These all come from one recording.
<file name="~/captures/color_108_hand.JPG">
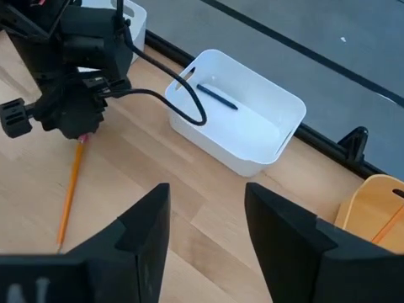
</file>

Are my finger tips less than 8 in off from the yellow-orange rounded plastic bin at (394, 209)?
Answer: no
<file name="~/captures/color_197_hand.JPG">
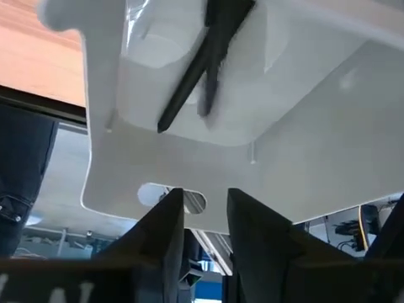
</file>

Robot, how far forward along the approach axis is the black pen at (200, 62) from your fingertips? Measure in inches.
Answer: 2.9 in along the approach axis.
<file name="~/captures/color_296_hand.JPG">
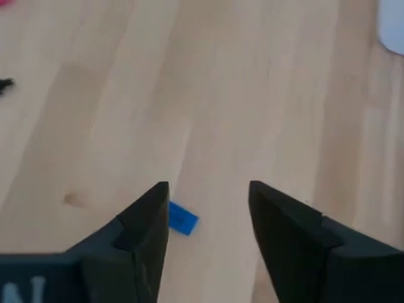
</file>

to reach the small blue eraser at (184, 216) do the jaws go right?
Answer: no
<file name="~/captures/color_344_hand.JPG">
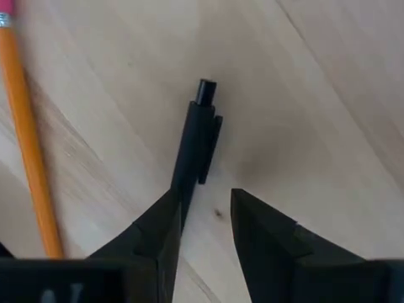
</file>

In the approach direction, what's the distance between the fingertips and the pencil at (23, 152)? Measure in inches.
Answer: About 0.9 in.
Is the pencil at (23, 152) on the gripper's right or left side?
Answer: Should be left.
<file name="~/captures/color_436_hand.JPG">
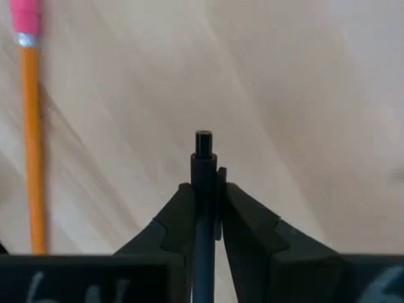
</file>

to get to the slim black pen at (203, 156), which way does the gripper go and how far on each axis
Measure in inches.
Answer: Travel 0.1 in to the left, 0.8 in up and 0.3 in back.
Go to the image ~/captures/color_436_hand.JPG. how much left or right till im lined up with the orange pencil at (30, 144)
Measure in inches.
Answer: I'd say 3.9 in to the left.
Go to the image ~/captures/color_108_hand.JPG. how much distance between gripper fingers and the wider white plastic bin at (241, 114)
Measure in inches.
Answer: Approximately 16.4 in.
